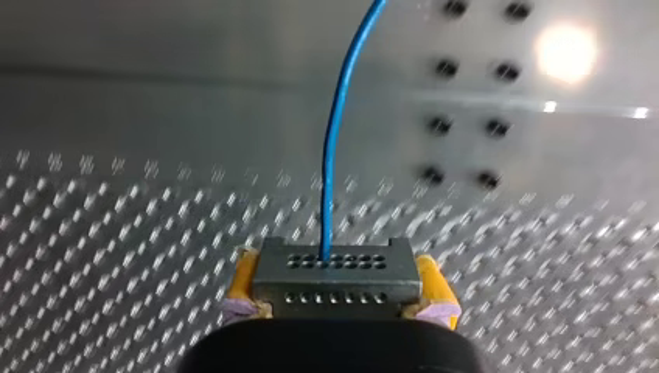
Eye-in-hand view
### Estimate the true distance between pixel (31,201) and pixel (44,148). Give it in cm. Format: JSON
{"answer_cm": 3.9}

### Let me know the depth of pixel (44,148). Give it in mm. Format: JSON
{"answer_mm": 281}

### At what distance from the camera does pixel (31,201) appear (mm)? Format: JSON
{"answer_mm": 295}

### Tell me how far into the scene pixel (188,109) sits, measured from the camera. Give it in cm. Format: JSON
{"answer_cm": 26.4}

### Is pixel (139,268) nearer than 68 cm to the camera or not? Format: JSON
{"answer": true}

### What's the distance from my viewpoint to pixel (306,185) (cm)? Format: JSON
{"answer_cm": 27.5}

